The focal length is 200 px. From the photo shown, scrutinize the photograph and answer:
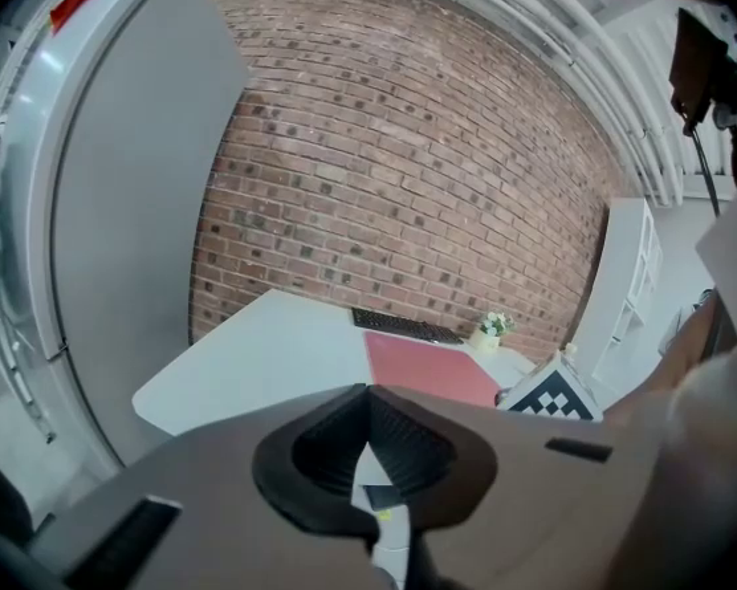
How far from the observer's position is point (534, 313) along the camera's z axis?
3.089 ft

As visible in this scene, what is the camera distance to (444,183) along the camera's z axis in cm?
68.9

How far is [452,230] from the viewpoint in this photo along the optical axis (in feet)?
2.446

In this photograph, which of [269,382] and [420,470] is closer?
[420,470]

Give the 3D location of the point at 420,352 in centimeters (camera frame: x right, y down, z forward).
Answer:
(16.0, 17.5, 58.9)

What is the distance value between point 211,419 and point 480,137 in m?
1.156

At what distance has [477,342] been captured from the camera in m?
0.763

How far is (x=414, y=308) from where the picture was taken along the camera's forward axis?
2.676 ft

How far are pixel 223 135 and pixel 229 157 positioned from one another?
101 mm

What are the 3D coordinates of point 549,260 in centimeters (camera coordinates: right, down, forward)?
(98.4, -18.2, 86.4)

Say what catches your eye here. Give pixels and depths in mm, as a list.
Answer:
- brick wall (407, 179): 668 mm

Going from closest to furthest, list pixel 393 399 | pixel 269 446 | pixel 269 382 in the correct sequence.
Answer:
pixel 269 446
pixel 393 399
pixel 269 382

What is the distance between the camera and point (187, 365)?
244mm

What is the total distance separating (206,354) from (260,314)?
215mm

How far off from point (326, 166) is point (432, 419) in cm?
76.1

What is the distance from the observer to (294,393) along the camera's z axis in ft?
0.957

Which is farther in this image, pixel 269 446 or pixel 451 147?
pixel 451 147

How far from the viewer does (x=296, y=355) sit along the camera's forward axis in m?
0.387
